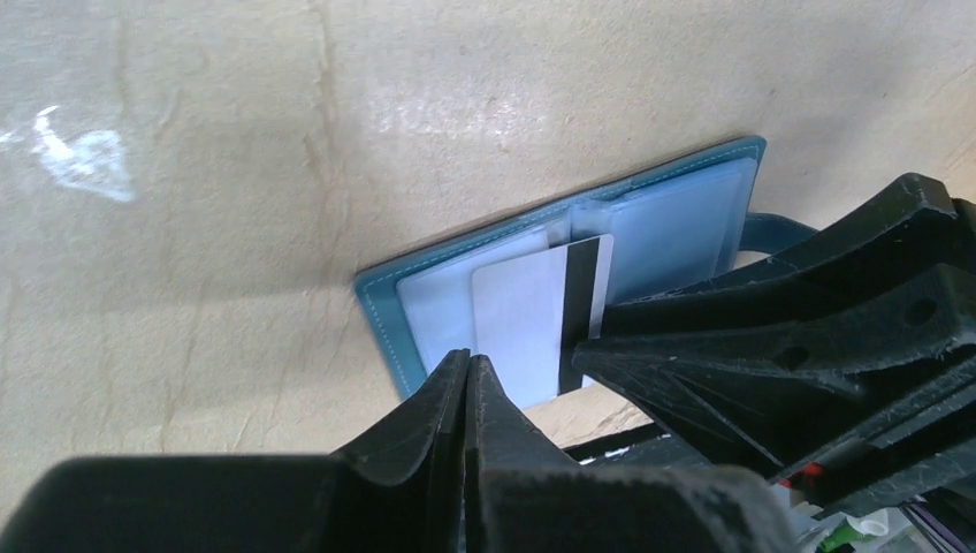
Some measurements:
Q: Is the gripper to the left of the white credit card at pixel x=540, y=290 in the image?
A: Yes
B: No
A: A
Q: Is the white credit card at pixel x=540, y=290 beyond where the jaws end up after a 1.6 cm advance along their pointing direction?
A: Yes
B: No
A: A
